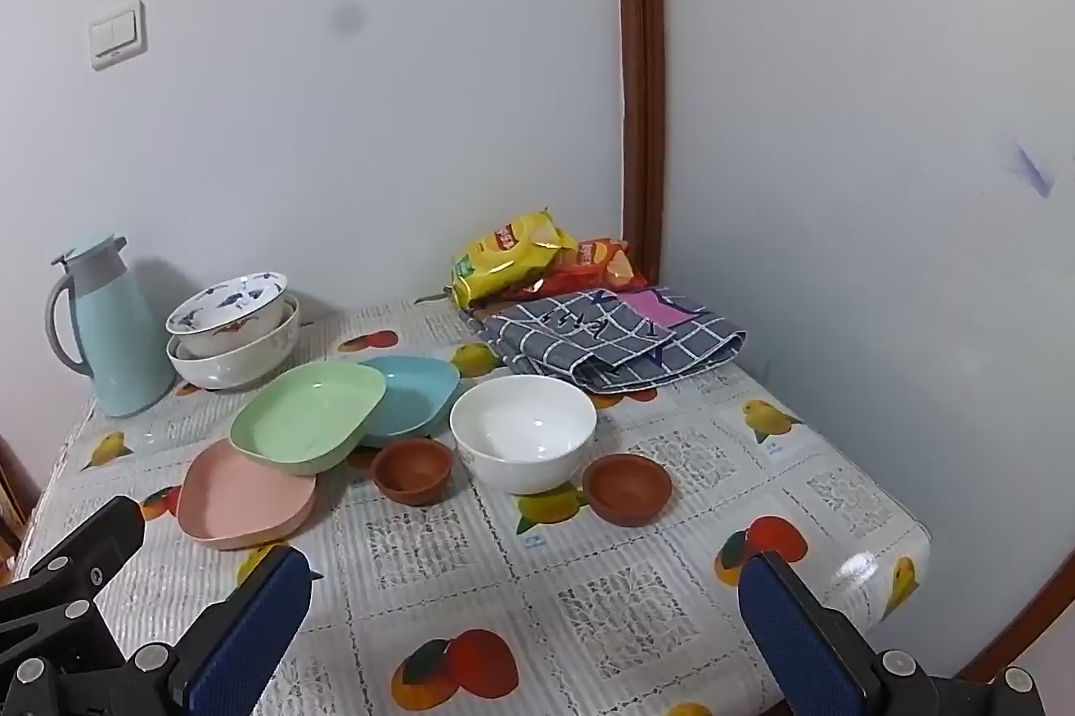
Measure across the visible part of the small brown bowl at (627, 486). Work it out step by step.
Physical size ≈ 7.2 cm
Edge pixels: (585, 470), (665, 506)
Size in pixels = sqrt((665 - 585)^2 + (506 - 470)^2) = 88 px
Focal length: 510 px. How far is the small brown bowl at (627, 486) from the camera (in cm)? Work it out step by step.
Distance = focal length * physical size / size in pixels = 510 * 7.2 / 88 = 41.7 cm
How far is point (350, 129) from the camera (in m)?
0.618
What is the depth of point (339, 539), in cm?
39.0
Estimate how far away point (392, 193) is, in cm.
69.5
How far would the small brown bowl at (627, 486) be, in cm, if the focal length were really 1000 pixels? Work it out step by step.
Distance = focal length * physical size / size in pixels = 1000 * 7.2 / 88 = 81.8 cm
